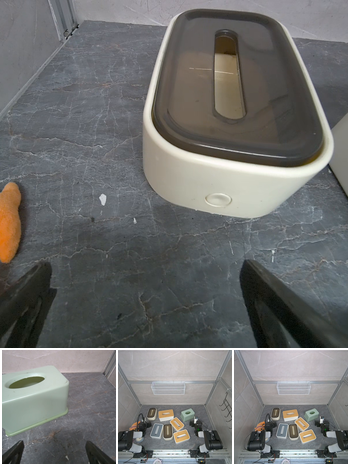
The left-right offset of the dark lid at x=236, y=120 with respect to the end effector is 5.9 centimetres to the right.
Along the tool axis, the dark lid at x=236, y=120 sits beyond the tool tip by 6.4 centimetres.
